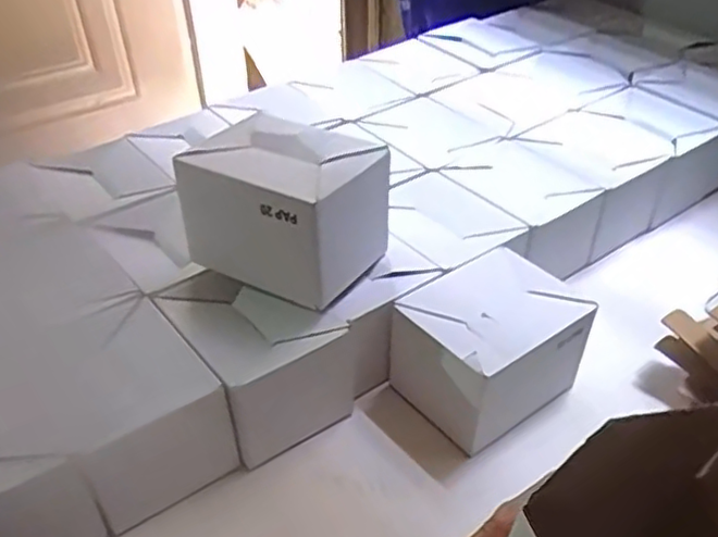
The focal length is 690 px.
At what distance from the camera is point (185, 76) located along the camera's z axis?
266.9cm

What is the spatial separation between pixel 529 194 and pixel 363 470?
287 millimetres

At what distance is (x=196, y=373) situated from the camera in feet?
1.451

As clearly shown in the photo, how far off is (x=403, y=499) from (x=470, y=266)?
0.592 ft

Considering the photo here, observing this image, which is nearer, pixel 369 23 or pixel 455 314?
pixel 455 314

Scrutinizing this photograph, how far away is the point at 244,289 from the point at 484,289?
175 millimetres

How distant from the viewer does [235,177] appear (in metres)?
0.443

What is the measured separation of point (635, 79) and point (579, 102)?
0.094 meters

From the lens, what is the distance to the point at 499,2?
3.216 ft

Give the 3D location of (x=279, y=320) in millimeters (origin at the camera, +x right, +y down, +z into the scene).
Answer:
(-56, 37, 484)

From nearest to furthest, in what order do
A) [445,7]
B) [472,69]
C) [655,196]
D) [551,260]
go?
[551,260], [655,196], [472,69], [445,7]

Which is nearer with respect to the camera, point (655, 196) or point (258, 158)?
point (258, 158)

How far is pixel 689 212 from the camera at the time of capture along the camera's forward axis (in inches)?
28.58

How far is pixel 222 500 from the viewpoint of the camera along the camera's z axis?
1.488 feet

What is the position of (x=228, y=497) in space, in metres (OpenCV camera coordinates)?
(-0.089, 0.156, 0.456)

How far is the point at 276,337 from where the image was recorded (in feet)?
1.544

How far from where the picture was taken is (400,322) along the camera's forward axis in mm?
493

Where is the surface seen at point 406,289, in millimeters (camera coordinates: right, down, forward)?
(35, 16, 506)

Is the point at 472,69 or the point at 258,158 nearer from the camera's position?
the point at 258,158

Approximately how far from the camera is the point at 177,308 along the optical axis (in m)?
0.494

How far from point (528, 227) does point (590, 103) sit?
0.249 metres

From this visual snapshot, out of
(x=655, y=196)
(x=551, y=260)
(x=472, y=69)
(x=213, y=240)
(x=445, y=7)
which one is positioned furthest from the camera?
(x=445, y=7)

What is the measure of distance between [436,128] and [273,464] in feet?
1.280
